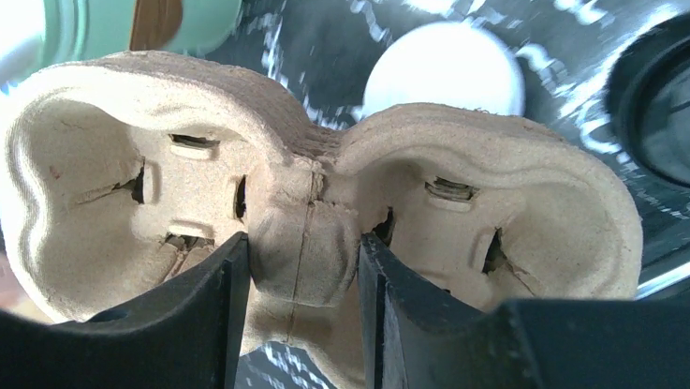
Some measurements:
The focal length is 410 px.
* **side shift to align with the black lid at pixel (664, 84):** Right by 17.5 cm
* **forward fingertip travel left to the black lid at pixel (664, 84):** 8.2 cm
